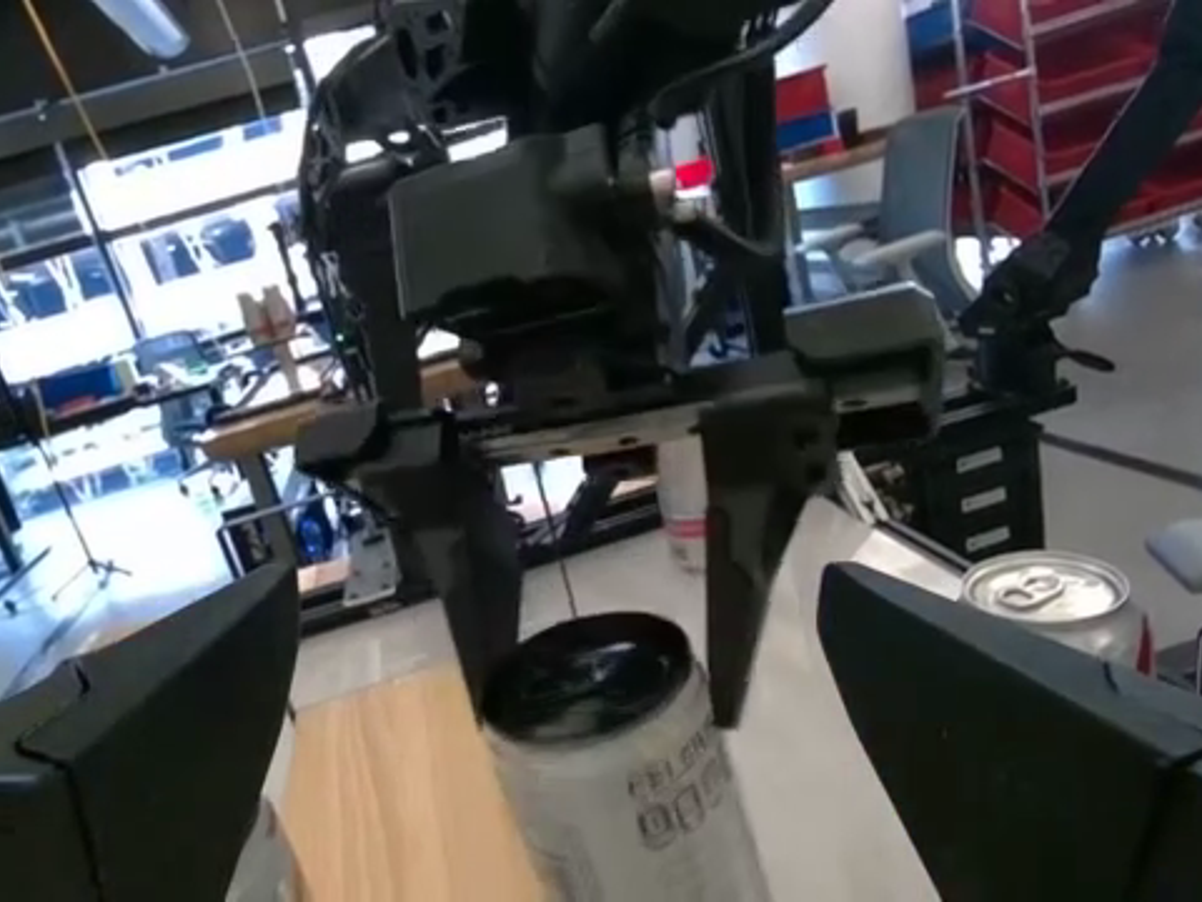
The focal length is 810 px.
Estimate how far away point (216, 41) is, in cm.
340.8
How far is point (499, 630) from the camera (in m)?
0.25
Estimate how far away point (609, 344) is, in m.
0.22
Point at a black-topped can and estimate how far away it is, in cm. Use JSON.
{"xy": [607, 742], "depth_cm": 18.3}
